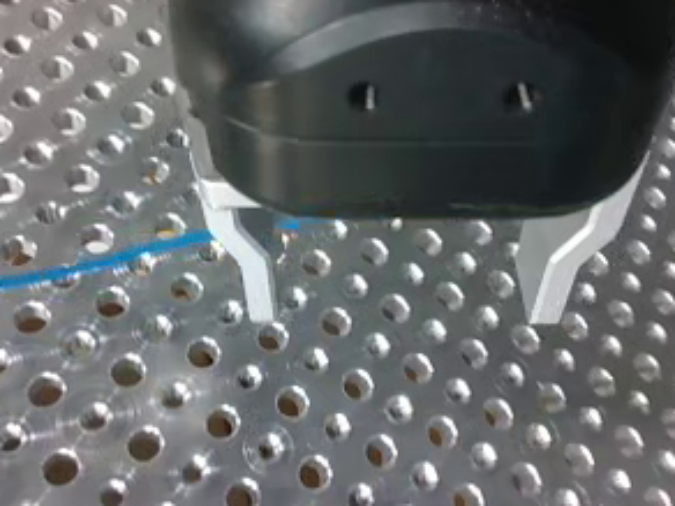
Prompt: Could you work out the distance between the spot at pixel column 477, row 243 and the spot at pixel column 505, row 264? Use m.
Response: 0.012 m

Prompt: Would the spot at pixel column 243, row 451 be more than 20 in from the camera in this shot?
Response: No

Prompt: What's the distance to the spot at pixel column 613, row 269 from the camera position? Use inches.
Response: 9.8 in

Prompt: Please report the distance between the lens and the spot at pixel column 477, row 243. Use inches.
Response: 9.3 in

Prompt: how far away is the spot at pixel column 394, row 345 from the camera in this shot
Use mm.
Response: 211 mm

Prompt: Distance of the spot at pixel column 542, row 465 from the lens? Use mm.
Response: 207 mm

